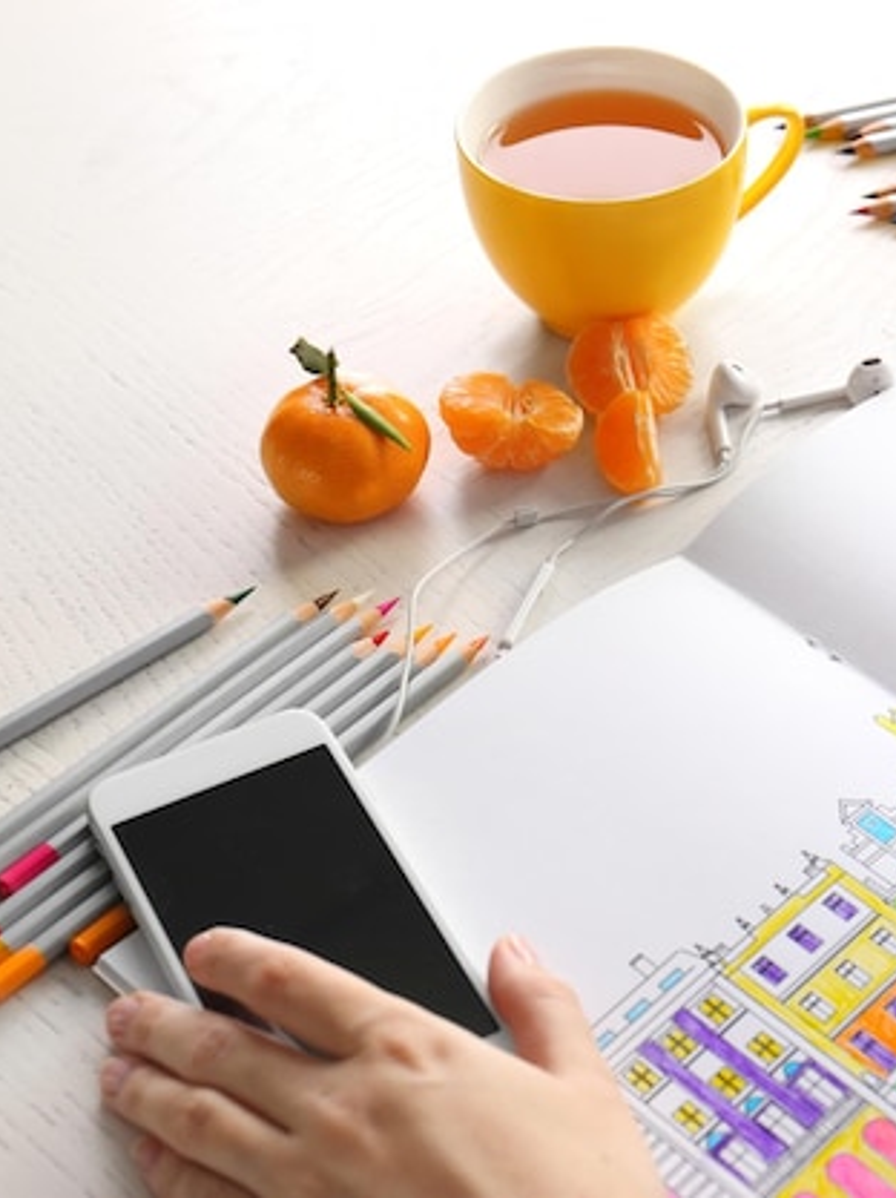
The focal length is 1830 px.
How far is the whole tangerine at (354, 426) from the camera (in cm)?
77.6
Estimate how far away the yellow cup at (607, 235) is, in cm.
83.7
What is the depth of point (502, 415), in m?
0.81
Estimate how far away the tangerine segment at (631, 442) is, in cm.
80.4
